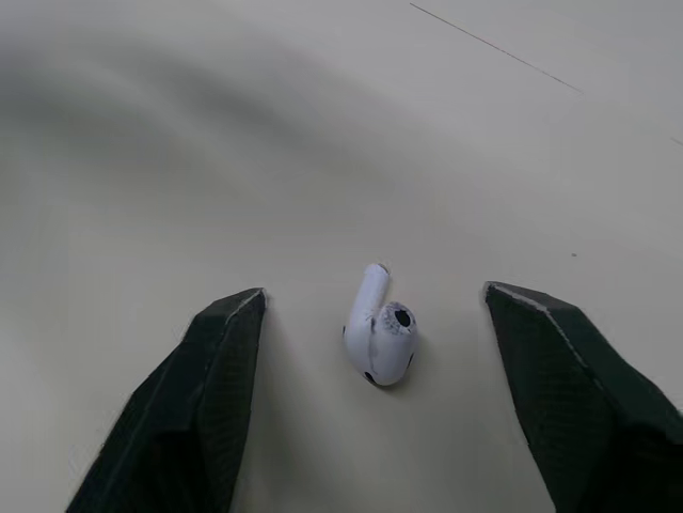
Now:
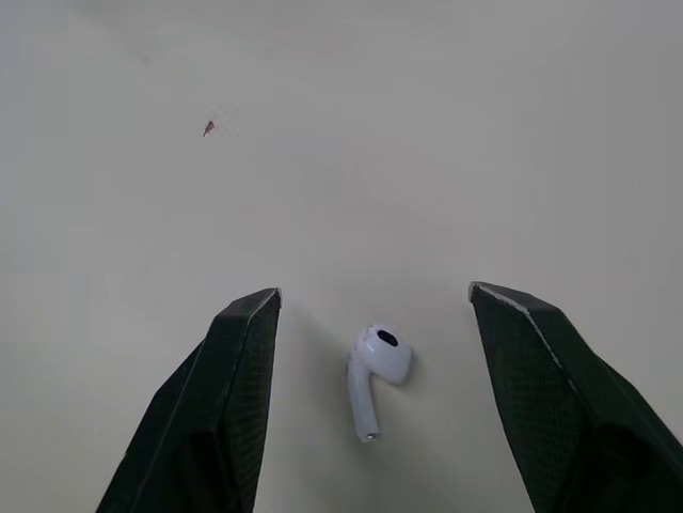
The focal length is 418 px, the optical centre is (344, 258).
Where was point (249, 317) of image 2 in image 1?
on the gripper
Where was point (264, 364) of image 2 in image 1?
on the gripper
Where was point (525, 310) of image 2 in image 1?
on the gripper
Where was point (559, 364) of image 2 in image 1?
on the gripper
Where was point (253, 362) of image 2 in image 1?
on the gripper
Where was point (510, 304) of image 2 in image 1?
on the gripper
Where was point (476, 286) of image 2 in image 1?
on the gripper
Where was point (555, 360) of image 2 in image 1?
on the gripper
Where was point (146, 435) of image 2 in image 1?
on the gripper
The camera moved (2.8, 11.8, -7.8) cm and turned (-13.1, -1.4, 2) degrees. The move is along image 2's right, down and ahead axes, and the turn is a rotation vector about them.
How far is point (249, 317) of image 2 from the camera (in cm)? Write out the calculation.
In image 1: it moves with the camera, so can't triangulate
Estimated depth ~ 7.5 cm
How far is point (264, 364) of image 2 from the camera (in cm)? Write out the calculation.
In image 1: it moves with the camera, so can't triangulate
Estimated depth ~ 8.5 cm
